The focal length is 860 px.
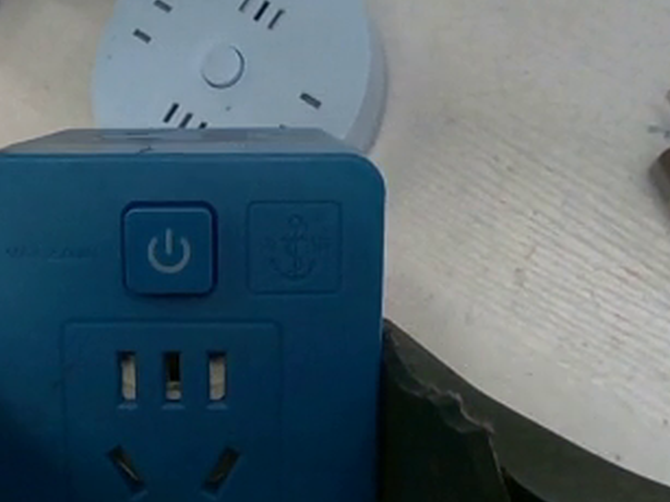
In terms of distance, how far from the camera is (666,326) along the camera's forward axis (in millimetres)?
278

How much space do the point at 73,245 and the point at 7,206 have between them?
10 mm

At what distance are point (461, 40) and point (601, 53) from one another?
0.04 meters

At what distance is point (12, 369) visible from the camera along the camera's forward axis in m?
0.12

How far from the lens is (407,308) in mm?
295

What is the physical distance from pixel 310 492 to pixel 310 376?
0.057 feet

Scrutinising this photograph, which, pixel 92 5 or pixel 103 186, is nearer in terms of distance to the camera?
pixel 103 186

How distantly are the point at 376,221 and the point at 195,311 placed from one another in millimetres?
27

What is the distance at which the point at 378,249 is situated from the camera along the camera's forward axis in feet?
0.39

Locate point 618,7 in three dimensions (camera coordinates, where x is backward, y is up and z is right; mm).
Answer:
(-291, 79, 91)

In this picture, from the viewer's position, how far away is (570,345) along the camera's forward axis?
11.14 inches

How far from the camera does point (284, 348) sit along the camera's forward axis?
118mm

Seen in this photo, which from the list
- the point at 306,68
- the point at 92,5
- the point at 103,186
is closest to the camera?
the point at 103,186

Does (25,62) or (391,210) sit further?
(25,62)

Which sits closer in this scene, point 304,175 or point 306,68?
point 304,175

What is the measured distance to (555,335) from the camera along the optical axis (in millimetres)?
284

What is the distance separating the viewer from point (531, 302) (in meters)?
0.29

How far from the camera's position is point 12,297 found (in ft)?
0.37

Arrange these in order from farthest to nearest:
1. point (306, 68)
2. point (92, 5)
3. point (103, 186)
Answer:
point (92, 5), point (306, 68), point (103, 186)

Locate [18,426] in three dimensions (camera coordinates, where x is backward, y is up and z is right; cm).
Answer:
(-11.7, -2.5, -4.5)

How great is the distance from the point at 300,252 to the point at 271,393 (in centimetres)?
2.0

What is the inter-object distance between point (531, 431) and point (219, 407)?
42 mm

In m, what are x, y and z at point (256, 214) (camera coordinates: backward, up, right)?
(-0.115, 0.005, -0.011)
